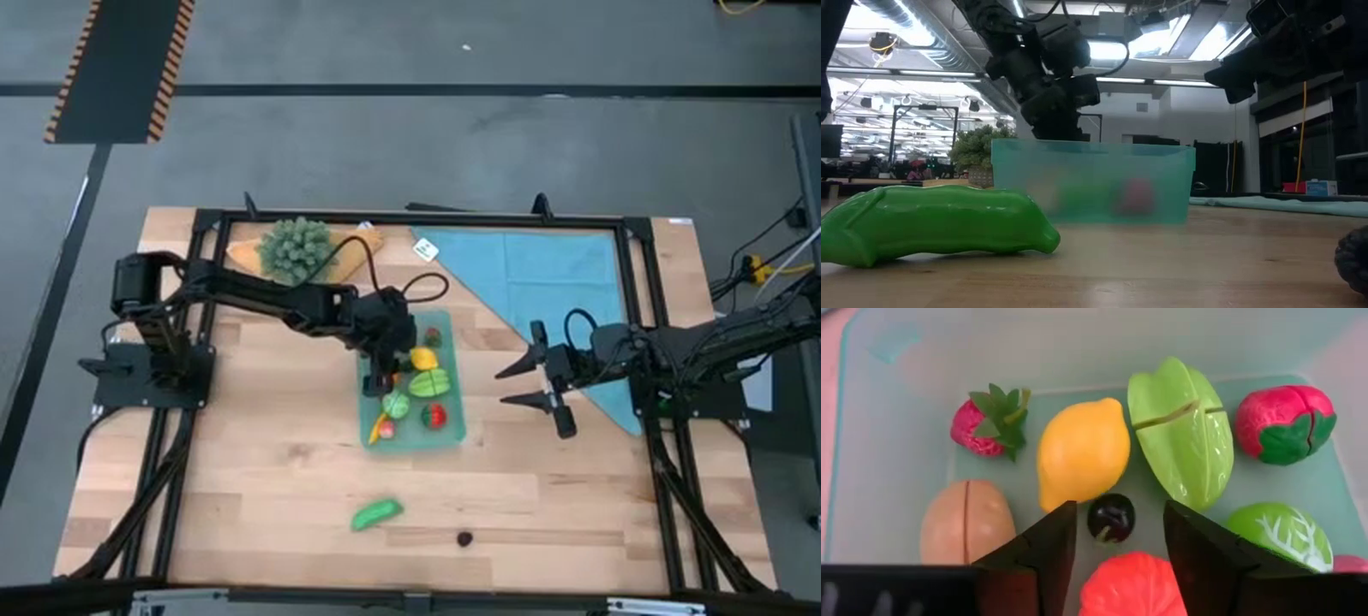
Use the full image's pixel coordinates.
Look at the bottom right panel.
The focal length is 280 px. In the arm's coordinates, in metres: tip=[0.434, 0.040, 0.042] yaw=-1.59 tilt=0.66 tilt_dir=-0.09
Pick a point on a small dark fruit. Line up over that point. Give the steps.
Small dark fruit: at (1111, 518)
Spot straight below the gripper: (1114, 521)
Error right in the image: about -0.001 m
Error up in the image: about 0.002 m
Image right, in the arm's axes = (cos(yaw), sin(yaw)) = (cos(-1.59), sin(-1.59)) = (-0.019, -1.000)
Image up, in the arm's axes = (-sin(yaw), cos(yaw)) = (1.000, -0.019)
Move = error right * image right + error up * image up = -0.001 * (-0.019, -1.000) + 0.002 * (1.000, -0.019) = (0.002, 0.001) m
Target = tip + move = (0.434, 0.040) + (0.002, 0.001) = (0.436, 0.041) m
Distance to move = sqrt(0.002^2 + 0.001^2) = 0.002 m
Lined up before the move (within 0.02 m)? 0.002 < 0.02, so yes
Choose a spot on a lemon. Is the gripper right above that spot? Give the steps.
Lemon: at (1082, 453)
Spot straight below the gripper: (1114, 521)
Error right in the image: about -0.016 m
Error up in the image: about 0.027 m
Image right, in the arm's axes = (cos(yaw), sin(yaw)) = (cos(-1.59), sin(-1.59)) = (-0.019, -1.000)
Image up, in the arm's axes = (-sin(yaw), cos(yaw)) = (1.000, -0.019)
Move = error right * image right + error up * image up = -0.016 * (-0.019, -1.000) + 0.027 * (1.000, -0.019) = (0.027, 0.015) m
Target = tip + move = (0.434, 0.040) + (0.027, 0.015) = (0.461, 0.055) m
Distance to move = sqrt(0.027^2 + 0.015^2) = 0.031 m
Lined up (within 0.02 m)? 0.031 >= 0.02, so no
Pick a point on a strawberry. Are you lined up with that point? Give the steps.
Strawberry: at (988, 424)
Spot straight below the gripper: (1114, 521)
Error right in the image: about -0.061 m
Error up in the image: about 0.044 m
Image right, in the arm's axes = (cos(yaw), sin(yaw)) = (cos(-1.59), sin(-1.59)) = (-0.019, -1.000)
Image up, in the arm's axes = (-sin(yaw), cos(yaw)) = (1.000, -0.019)
Move = error right * image right + error up * image up = -0.061 * (-0.019, -1.000) + 0.044 * (1.000, -0.019) = (0.045, 0.060) m
Target = tip + move = (0.434, 0.040) + (0.045, 0.060) = (0.479, 0.100) m
Distance to move = sqrt(0.045^2 + 0.060^2) = 0.075 m
Lined up (within 0.02 m)? 0.075 >= 0.02, so no
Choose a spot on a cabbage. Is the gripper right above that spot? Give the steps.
Cabbage: at (1278, 535)
Spot straight below the gripper: (1114, 521)
Error right in the image: about 0.066 m
Error up in the image: about -0.008 m
Image right, in the arm's axes = (cos(yaw), sin(yaw)) = (cos(-1.59), sin(-1.59)) = (-0.019, -1.000)
Image up, in the arm's axes = (-sin(yaw), cos(yaw)) = (1.000, -0.019)
Move = error right * image right + error up * image up = 0.066 * (-0.019, -1.000) + (-0.008) * (1.000, -0.019) = (-0.009, -0.066) m
Target = tip + move = (0.434, 0.040) + (-0.009, -0.066) = (0.425, -0.026) m
Distance to move = sqrt((-0.009)^2 + (-0.066)^2) = 0.067 m
Lined up (within 0.02 m)? 0.067 >= 0.02, so no
